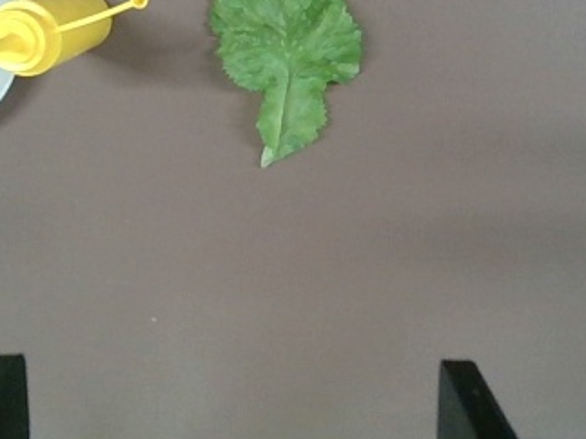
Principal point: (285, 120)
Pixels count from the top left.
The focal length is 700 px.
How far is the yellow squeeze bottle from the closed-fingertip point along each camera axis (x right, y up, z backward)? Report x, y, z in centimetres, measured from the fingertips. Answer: -13.6, 11.3, -25.7
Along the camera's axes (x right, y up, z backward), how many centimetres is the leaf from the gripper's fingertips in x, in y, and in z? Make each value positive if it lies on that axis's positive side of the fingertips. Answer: 1.2, 13.0, -39.2
